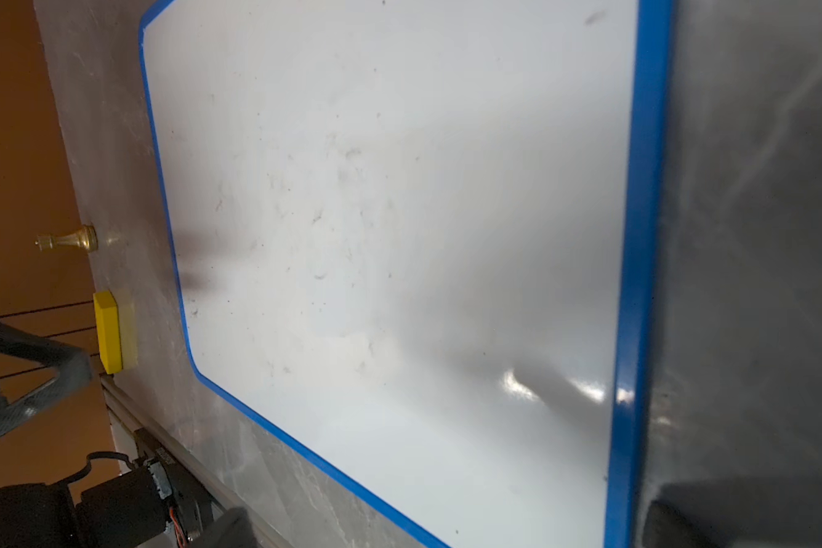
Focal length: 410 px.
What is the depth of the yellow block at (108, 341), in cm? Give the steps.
Real span ≈ 9.4 cm
Opposite edges: (104, 290), (112, 374)
Span in pixels = sqrt((112 - 104)^2 + (374 - 290)^2) = 84 px
Distance from the camera = focal length * real span / span in pixels = 410 * 9.4 / 84 = 45.9 cm
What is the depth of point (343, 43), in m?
0.14
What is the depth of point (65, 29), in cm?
39.2
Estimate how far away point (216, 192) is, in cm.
22.5
